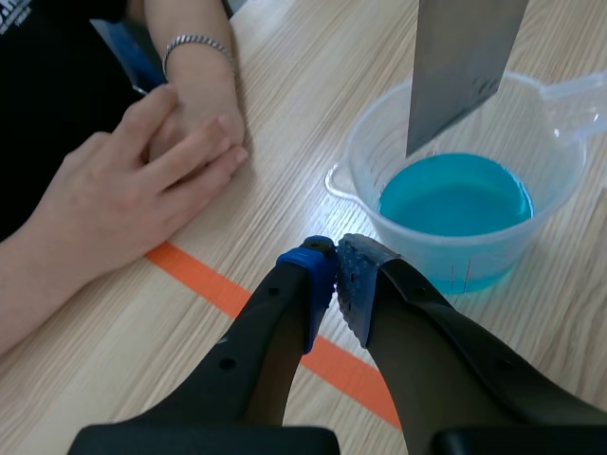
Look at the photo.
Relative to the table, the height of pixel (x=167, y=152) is 6 centimetres.
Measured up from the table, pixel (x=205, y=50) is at 5 centimetres.
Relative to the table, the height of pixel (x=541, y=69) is 0 centimetres.
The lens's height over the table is 22 centimetres.
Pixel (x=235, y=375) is 16 centimetres above the table.
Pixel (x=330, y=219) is 0 centimetres above the table.
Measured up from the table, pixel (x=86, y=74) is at 3 centimetres.
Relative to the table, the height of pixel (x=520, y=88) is 8 centimetres.
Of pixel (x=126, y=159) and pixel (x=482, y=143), pixel (x=482, y=143) is lower.
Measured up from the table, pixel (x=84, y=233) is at 5 centimetres.
